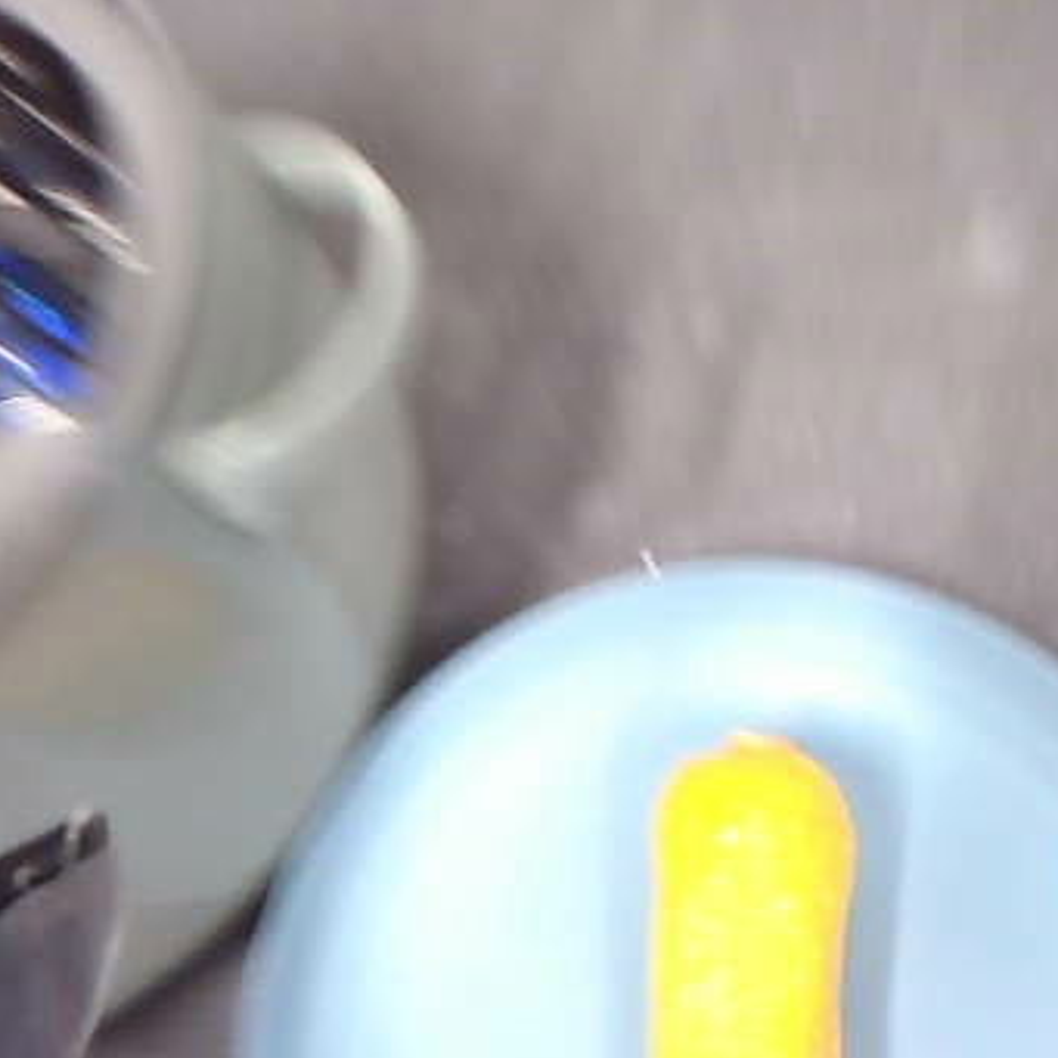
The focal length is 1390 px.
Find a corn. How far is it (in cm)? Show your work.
Position in the image: (752, 994)
Edge pixels: (646, 1026), (841, 1037)
Span in the image = sqrt((841 - 646)^2 + (1037 - 1026)^2) = 195 px
Physical span ≈ 3.7 cm
Depth = focal length * physical span / span in the image = 1390 * 3.7 / 195 = 26.4 cm
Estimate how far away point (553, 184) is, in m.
0.409
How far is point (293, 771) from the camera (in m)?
0.290
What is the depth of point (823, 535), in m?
0.339
